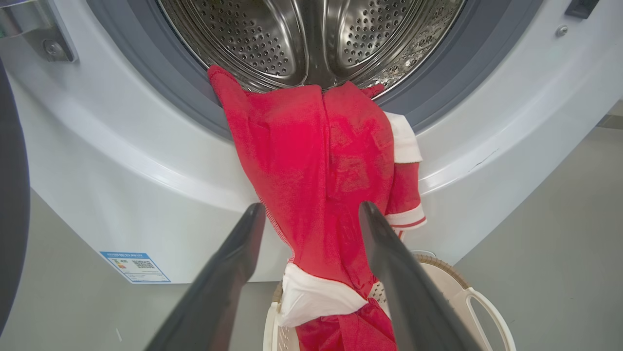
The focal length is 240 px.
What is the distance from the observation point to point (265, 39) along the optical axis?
0.500 m

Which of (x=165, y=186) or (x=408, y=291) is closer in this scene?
(x=408, y=291)

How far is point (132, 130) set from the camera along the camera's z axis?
0.219 metres

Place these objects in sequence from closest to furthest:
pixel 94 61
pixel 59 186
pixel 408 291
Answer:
pixel 408 291 < pixel 94 61 < pixel 59 186

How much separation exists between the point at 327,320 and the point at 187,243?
8.92 inches

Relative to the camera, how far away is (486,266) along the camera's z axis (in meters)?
0.513

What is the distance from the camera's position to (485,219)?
33.7cm

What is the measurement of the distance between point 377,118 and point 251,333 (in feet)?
1.311

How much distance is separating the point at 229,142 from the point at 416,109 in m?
0.187

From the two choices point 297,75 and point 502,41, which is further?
point 297,75

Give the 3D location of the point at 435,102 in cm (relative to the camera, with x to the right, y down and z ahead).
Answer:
(11.7, -6.3, 22.2)

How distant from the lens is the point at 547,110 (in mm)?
217

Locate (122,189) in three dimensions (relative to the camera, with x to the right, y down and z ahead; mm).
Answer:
(-200, 22, 248)

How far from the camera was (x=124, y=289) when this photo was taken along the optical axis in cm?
42.9

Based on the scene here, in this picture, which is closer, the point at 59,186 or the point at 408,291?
the point at 408,291

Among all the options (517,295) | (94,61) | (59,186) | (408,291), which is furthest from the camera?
(517,295)

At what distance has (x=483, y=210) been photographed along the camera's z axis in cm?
32.2

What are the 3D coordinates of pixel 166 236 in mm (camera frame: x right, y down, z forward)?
(-193, 90, 316)

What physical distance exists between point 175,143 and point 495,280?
2.108 ft

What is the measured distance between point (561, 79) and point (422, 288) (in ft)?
0.884

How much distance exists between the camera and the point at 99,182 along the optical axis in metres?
0.239

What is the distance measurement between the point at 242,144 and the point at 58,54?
0.498ft

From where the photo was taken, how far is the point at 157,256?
35.1cm
